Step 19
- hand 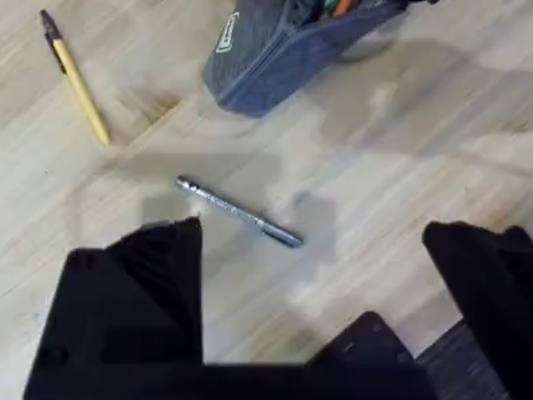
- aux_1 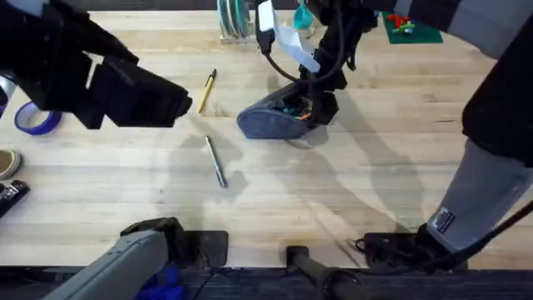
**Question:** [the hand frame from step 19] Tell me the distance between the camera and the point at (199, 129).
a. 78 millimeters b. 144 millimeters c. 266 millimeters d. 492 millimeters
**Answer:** d

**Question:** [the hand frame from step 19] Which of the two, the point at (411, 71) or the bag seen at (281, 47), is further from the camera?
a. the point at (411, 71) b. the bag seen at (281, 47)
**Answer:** a

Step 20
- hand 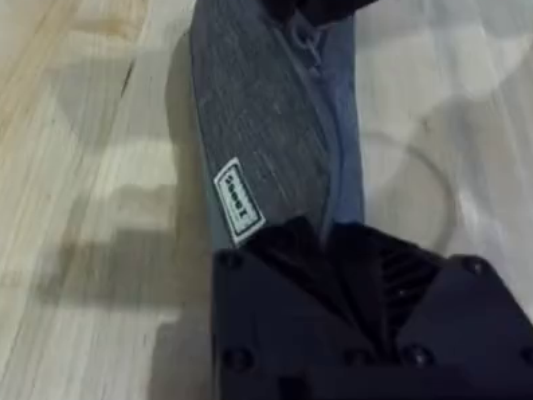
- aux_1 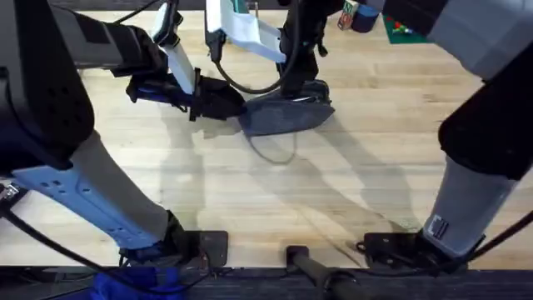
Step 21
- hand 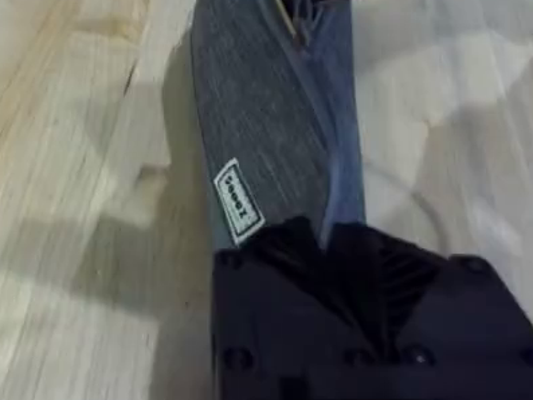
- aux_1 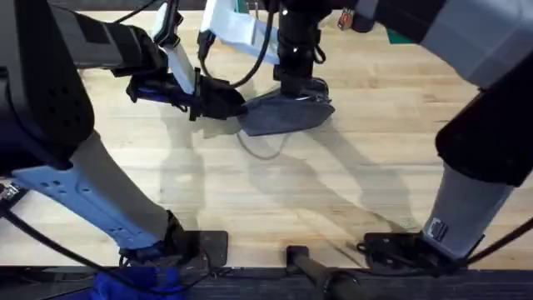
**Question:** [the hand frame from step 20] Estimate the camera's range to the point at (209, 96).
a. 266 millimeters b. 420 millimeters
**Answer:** a

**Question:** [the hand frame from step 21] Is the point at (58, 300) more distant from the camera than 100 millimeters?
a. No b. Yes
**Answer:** b

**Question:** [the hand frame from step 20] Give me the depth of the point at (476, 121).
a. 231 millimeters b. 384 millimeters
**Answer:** b

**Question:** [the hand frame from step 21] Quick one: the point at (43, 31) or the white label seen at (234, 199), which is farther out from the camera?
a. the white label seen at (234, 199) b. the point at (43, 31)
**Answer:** b

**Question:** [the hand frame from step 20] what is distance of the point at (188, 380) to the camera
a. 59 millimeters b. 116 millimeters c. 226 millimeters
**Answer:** c

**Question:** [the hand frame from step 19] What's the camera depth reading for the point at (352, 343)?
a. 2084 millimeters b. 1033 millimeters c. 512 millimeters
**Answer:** c

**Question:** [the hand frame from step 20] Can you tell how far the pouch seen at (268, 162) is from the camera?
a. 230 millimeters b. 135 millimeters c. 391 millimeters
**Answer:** a

